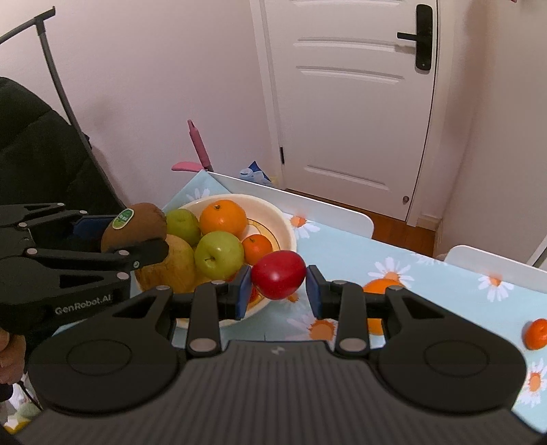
the spot at (295, 331) depth estimate - 24 cm.
depth to the spot at (443, 235) - 102 cm.
distance from camera to the spot at (375, 138) - 111 cm.
